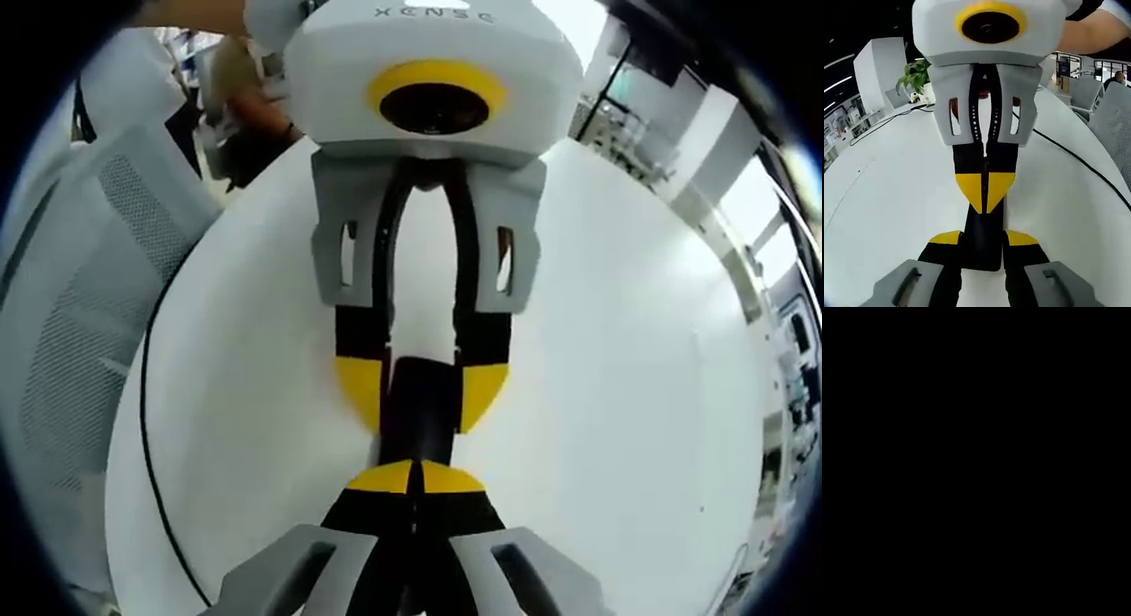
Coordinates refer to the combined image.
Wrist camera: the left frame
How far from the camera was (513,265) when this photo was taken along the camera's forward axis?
100 mm

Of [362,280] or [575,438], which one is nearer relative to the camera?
[362,280]

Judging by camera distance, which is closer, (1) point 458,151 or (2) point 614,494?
(1) point 458,151

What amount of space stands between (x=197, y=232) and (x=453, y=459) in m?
0.29

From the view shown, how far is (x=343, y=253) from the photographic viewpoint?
0.627 feet

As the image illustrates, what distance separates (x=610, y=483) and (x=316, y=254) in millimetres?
245

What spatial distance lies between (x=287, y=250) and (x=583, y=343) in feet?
0.81

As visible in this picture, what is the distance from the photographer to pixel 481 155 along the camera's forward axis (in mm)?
72

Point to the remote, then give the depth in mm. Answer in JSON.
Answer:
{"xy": [420, 409], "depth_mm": 133}

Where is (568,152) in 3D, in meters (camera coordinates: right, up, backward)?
(0.291, 0.328, -0.367)

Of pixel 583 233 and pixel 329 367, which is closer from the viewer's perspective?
pixel 329 367

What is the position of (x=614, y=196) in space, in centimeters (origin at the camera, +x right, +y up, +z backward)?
(34.9, 22.9, -33.0)

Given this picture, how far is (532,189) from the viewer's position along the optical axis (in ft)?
0.28

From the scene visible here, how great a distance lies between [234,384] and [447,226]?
202 millimetres

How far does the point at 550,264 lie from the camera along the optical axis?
8.57 inches

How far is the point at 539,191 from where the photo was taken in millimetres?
85

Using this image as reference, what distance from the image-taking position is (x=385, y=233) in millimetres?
102

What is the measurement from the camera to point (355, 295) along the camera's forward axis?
106 millimetres
